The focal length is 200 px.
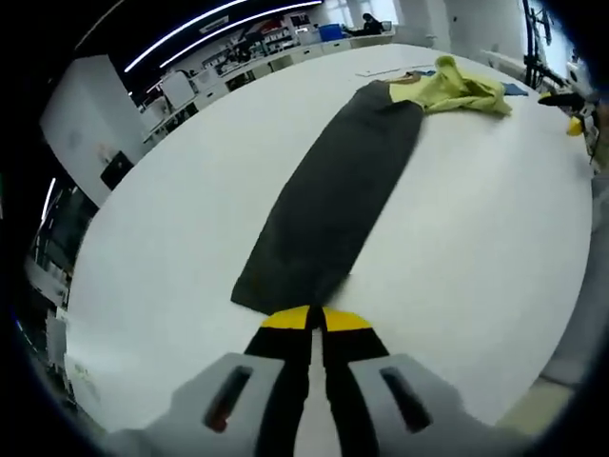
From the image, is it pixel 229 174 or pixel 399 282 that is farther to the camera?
pixel 229 174

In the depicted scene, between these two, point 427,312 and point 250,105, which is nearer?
point 427,312

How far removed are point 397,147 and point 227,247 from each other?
9.21 inches

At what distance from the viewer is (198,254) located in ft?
0.756

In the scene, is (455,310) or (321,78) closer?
(455,310)

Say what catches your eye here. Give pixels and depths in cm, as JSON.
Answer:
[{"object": "white table", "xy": [170, 208], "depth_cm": 32.1}, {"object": "dark grey sleeve", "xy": [333, 195], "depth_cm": 19.6}, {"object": "garment", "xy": [457, 86], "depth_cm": 22.4}]

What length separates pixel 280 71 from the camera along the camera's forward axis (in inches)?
28.25

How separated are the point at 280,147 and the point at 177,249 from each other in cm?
22.4

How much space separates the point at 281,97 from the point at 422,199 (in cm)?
45.1

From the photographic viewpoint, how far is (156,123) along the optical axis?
152.3 centimetres

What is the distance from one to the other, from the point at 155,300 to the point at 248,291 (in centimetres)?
18.3

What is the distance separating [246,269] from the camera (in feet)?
0.608

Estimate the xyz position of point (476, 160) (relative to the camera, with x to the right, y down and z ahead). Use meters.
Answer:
(0.204, -0.080, 0.180)

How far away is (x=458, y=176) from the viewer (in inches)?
6.93

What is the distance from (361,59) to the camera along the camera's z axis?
545mm

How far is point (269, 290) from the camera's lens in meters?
0.164

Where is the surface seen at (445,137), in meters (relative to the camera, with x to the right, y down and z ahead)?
(0.184, -0.121, 0.216)

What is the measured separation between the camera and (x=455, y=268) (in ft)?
0.422
